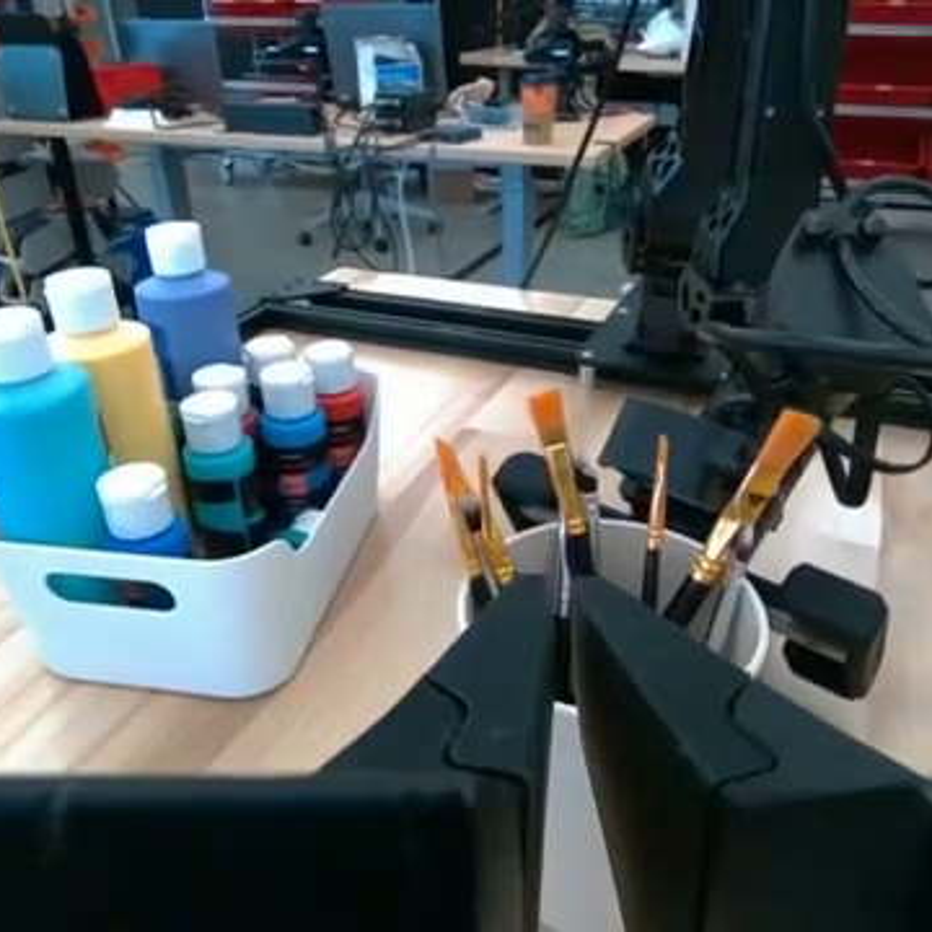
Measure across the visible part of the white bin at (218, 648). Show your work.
Actual size ≈ 16.7 cm
Opposite edges: (24, 625), (364, 535)
Size in the image = √((364 − 24)² + (625 − 535)²) = 352 px
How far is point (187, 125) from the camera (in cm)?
230.3
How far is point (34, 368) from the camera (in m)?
0.32
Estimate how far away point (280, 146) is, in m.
2.14
